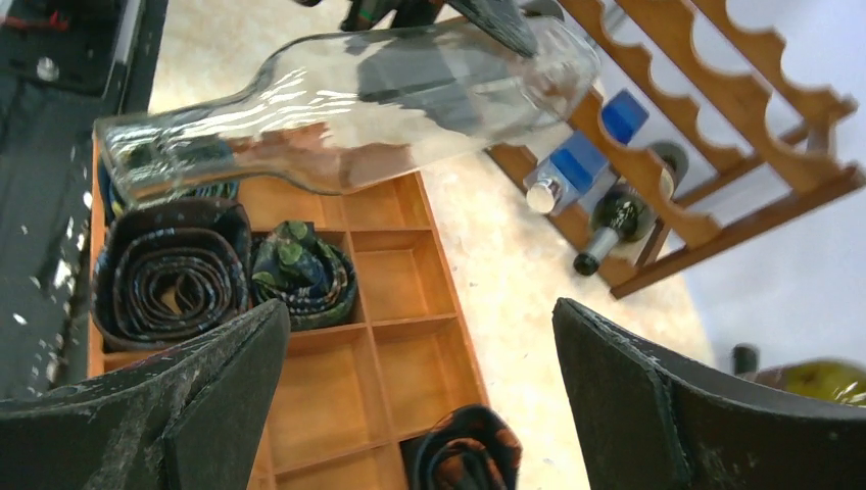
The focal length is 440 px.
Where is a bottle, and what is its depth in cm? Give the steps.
Position in the image: (356, 101)
Edges: (333, 34), (367, 185)
Span in pixels = √((367 − 333)² + (185 − 34)²) = 155 px
Actual span ≈ 6.4 cm
Distance from the camera = focal length × actual span ÷ span in pixels = 440 × 6.4 ÷ 155 = 18.2 cm
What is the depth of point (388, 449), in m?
0.313
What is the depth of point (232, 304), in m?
0.288
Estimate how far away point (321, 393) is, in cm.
34.2
